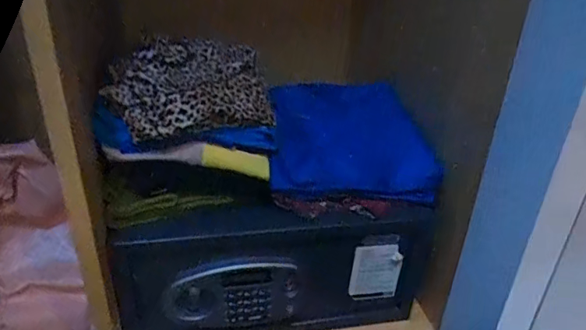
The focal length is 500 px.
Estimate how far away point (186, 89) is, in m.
0.564
